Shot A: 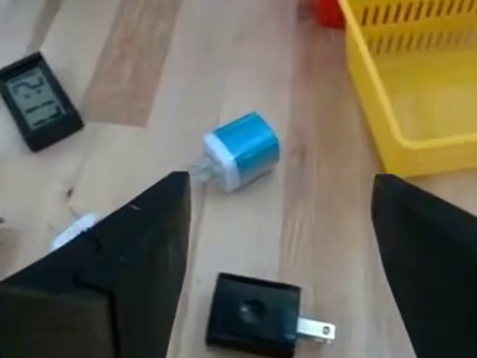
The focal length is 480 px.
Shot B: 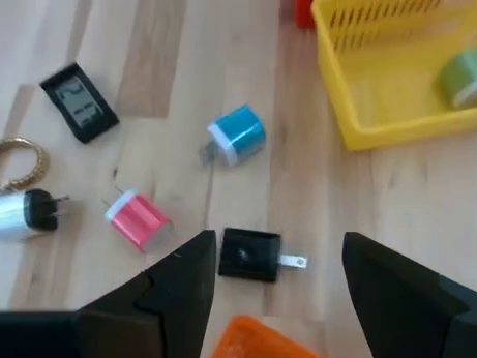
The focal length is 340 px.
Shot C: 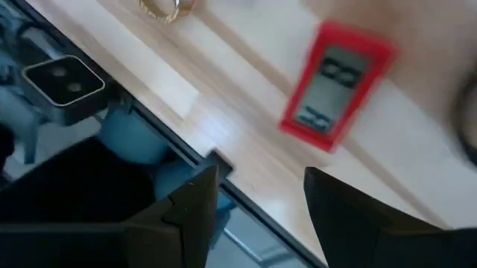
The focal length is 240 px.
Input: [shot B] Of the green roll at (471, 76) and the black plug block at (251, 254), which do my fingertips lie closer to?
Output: black plug block
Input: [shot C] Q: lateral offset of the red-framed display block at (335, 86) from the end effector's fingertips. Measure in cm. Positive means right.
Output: 3.8
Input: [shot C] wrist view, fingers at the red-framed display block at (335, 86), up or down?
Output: up
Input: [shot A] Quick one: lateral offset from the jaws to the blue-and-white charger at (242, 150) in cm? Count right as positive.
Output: -0.7
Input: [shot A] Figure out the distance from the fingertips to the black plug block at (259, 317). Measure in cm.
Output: 11.8
